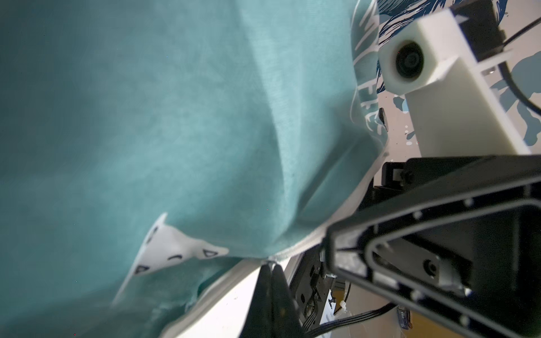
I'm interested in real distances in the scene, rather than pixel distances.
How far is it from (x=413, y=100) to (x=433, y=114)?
14 millimetres

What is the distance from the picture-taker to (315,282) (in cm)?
25.1

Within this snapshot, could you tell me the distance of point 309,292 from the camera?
24.0 cm

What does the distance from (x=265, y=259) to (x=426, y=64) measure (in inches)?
4.83

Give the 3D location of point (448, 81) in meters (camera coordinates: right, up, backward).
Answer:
(0.089, 0.039, -0.093)

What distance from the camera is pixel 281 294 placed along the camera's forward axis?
0.240 feet

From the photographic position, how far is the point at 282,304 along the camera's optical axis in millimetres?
69

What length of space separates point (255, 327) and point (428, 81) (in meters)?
0.128

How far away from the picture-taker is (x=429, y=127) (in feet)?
0.364

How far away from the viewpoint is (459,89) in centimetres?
9.1

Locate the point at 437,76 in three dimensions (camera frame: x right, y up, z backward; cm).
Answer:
(8.4, 4.2, -9.4)

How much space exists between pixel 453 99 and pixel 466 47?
0.070 feet

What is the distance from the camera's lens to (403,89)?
0.109m

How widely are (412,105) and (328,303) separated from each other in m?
0.279

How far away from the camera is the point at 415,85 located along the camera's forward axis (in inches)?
4.03

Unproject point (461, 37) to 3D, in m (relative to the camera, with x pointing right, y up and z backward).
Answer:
(0.087, 0.055, -0.085)

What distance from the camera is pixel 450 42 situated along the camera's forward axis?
0.284 ft
